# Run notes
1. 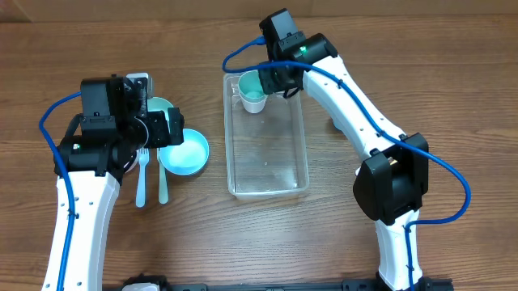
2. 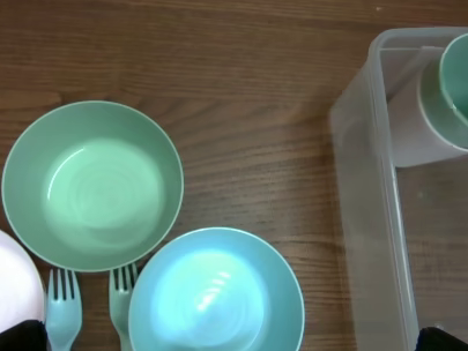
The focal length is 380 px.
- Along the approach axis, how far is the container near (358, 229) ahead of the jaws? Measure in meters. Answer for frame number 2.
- 0.186 metres.
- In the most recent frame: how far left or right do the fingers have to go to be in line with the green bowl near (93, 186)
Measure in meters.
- Something like 0.110 metres left.
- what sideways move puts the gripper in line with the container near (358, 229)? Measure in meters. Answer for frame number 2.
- It comes to 0.100 metres right.
